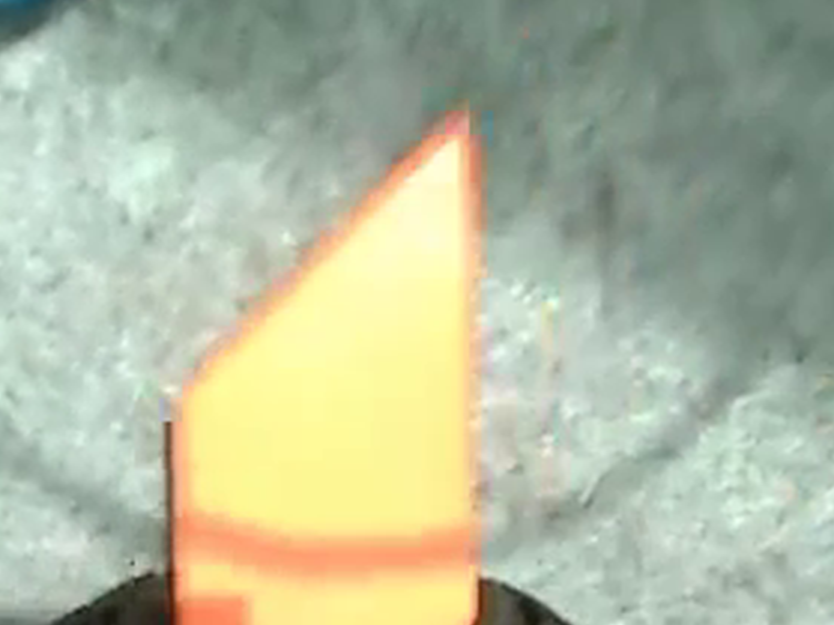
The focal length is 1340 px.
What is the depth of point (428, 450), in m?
0.11
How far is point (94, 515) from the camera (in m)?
0.12
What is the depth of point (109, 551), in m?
0.12
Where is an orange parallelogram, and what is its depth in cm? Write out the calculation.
Position in the image: (321, 435)
Opposite edges: (173, 538), (475, 541)
Size in the image = sqrt((475 - 173)^2 + (541 - 538)^2) = 302 px
Real size: about 2.5 cm
Depth = focal length * real size / size in the image = 1340 * 2.5 / 302 = 11.1 cm
